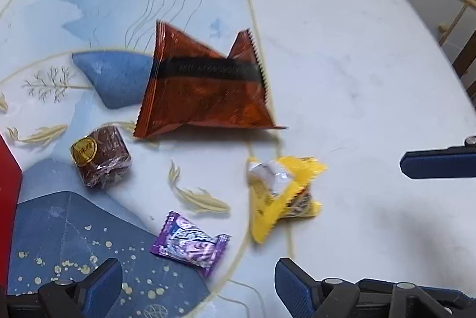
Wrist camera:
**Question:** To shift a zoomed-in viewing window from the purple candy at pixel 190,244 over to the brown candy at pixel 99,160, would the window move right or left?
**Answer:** left

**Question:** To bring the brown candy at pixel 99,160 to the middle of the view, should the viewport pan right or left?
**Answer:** left

